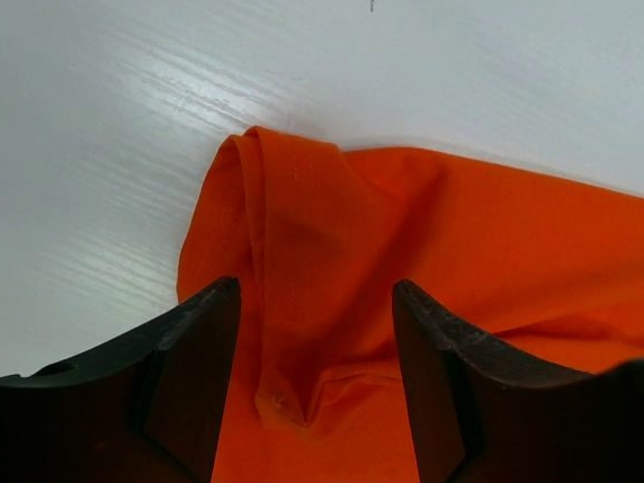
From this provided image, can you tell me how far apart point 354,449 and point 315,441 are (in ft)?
0.066

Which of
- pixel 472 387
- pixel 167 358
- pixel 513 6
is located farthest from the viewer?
pixel 513 6

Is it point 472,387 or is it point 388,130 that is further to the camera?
point 388,130

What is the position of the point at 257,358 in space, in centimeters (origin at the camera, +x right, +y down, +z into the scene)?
(-2.8, 5.1, 19.4)

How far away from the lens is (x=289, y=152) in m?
0.172

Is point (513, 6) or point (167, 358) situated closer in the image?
point (167, 358)

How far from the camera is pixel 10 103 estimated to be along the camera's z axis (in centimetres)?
16.9

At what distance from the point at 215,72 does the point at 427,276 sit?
0.402 feet

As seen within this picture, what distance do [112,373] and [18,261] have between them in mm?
141

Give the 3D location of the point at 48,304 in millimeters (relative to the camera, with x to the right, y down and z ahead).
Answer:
(-114, 26, 185)

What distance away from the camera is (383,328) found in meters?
0.194

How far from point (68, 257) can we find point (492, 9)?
20.4cm

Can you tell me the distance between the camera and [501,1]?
7.11 inches

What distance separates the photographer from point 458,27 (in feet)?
0.593

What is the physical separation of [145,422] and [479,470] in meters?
0.056

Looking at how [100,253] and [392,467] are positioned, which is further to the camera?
[392,467]

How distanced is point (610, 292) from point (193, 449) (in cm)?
19.9

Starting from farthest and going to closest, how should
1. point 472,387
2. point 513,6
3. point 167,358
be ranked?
point 513,6, point 167,358, point 472,387

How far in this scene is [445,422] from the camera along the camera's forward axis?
3.23 inches

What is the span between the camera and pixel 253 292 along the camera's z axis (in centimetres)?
18.7

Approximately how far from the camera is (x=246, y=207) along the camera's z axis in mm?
178

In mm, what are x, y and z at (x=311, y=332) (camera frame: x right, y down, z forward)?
(-5, 40, 193)

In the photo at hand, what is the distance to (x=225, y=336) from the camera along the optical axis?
13.3 centimetres
